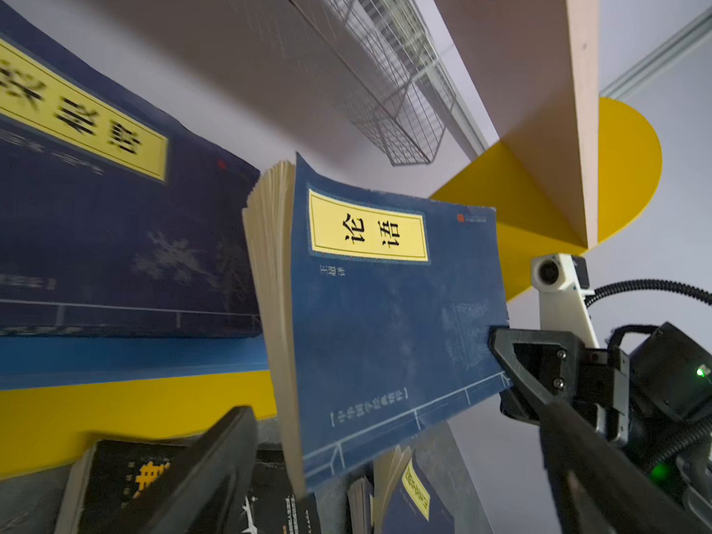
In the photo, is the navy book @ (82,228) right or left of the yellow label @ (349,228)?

left

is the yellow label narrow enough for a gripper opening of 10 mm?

No

